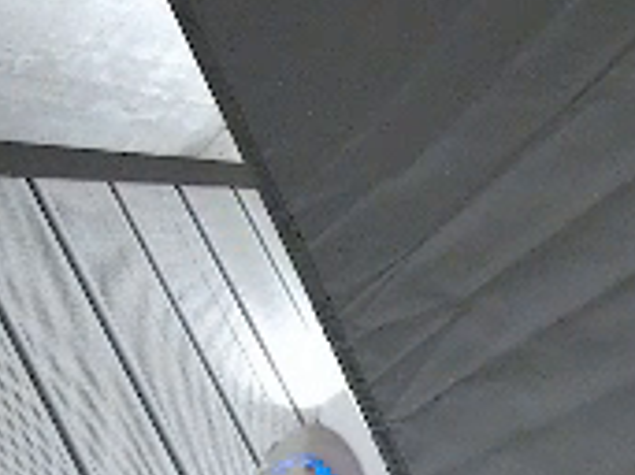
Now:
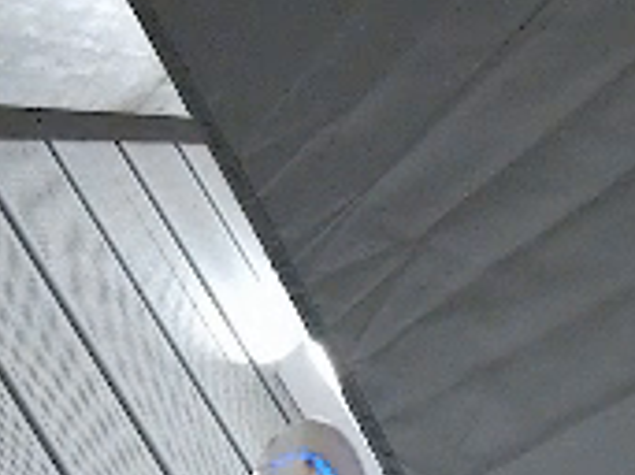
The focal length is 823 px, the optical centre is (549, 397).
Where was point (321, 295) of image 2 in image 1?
[365, 350]
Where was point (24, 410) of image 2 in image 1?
[69, 446]
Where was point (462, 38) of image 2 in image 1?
[517, 105]
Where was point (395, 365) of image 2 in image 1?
[434, 425]
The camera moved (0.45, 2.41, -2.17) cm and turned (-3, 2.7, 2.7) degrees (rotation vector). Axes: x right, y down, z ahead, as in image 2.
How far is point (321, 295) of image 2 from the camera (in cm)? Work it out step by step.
Match in image 1: (365, 350)
Lens distortion: small, but non-square pixels can throw off triangulation
Depth by eye ≈ 107.9 cm
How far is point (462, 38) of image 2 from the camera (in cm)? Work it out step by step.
Match in image 1: (517, 105)
Lens distortion: small, but non-square pixels can throw off triangulation
Depth by eye ≈ 92.6 cm
